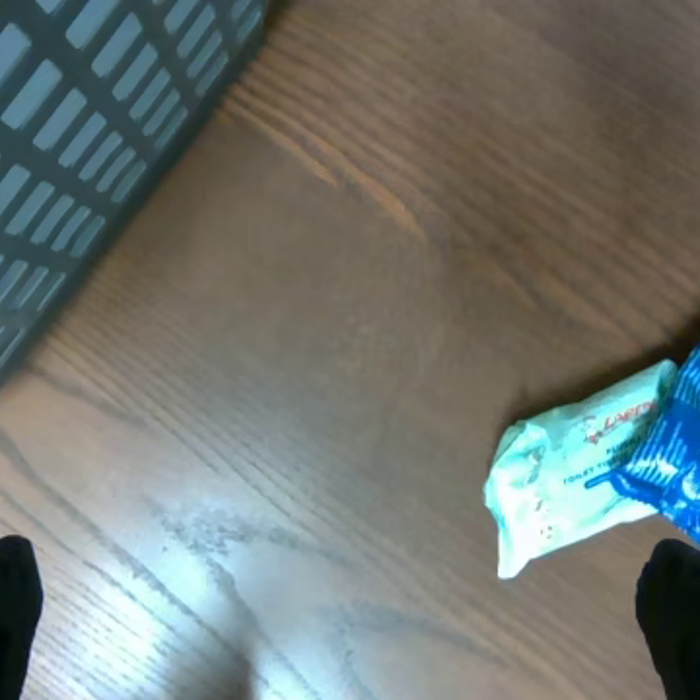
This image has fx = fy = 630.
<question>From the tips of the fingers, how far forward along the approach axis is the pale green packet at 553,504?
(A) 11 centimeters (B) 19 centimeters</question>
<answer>(B)</answer>
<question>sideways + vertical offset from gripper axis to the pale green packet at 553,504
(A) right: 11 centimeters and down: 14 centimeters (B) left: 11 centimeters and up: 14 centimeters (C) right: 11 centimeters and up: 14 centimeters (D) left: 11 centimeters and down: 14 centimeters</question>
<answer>(A)</answer>
